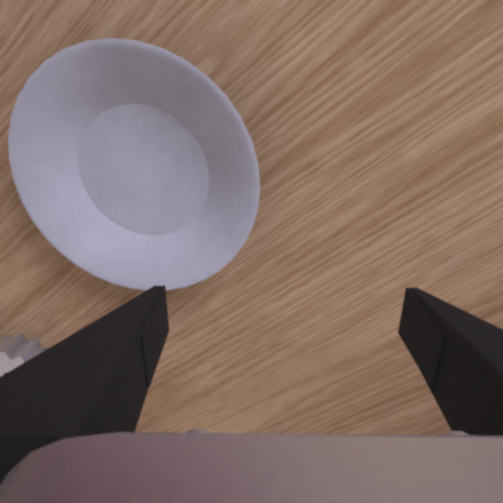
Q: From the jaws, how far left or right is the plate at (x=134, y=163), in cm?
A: 8.3 centimeters left.
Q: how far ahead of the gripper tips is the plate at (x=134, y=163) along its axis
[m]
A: 0.137 meters.
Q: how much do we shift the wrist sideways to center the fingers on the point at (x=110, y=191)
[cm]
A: 10.1 centimeters left.
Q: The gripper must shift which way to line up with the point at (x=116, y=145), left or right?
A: Left.
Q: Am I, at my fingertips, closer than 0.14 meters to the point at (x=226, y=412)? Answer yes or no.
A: No.
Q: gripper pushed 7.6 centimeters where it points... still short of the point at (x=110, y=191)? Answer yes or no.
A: Yes.
